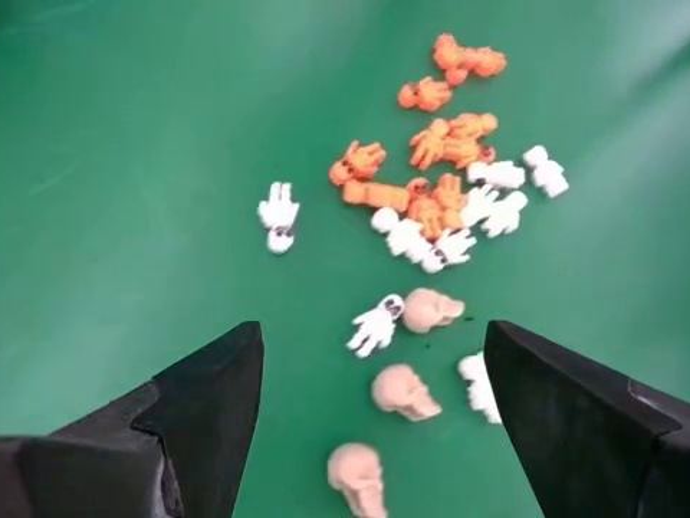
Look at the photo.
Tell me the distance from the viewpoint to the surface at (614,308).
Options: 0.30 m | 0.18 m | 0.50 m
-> 0.30 m
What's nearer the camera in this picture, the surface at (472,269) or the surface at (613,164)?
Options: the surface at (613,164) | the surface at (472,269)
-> the surface at (472,269)
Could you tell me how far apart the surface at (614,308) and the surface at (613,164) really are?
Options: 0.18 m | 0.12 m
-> 0.12 m
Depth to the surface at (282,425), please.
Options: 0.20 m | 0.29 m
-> 0.20 m
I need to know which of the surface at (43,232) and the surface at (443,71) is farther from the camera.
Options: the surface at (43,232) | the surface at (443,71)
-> the surface at (443,71)
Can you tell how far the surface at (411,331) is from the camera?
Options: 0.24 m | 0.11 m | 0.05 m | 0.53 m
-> 0.24 m
